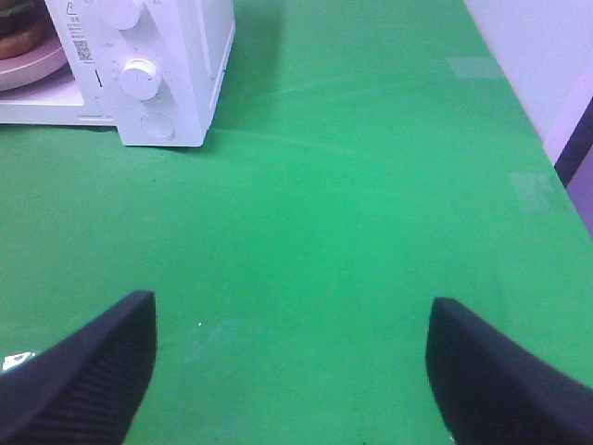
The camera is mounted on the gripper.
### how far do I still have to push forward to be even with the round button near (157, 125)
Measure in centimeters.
41.7 cm forward.

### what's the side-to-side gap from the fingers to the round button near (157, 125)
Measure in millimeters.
About 148 mm left, I think.

